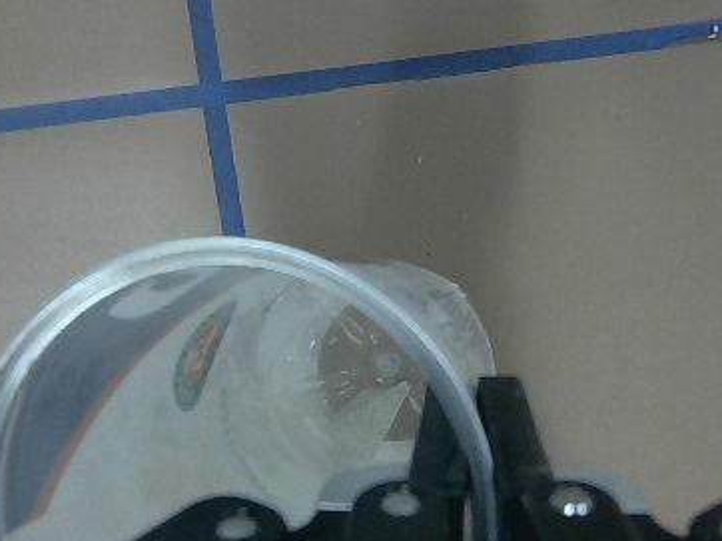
### In this photo, does the surface at column 304, row 160 lie less than 30 in from the point the shot was taken from? True or false?
True

### Check whether the surface at column 375, row 234 lies at a greater depth than the surface at column 561, row 510. True or false?
True

### What's the depth of the surface at column 537, row 332 in this frame in inches?
About 16.9 in

### Which of the two, the surface at column 200, row 284 or the surface at column 140, row 98, is further from the camera?
The surface at column 140, row 98

### How much is the distance from the surface at column 537, row 332 to the surface at column 375, row 234 in inches?
About 3.5 in

### Please verify whether the lens is less than 39 in from the surface at column 679, row 46. True or false?
True

### Quick check: how far is the surface at column 304, row 160 from the surface at column 561, row 510 in inches?
About 12.0 in

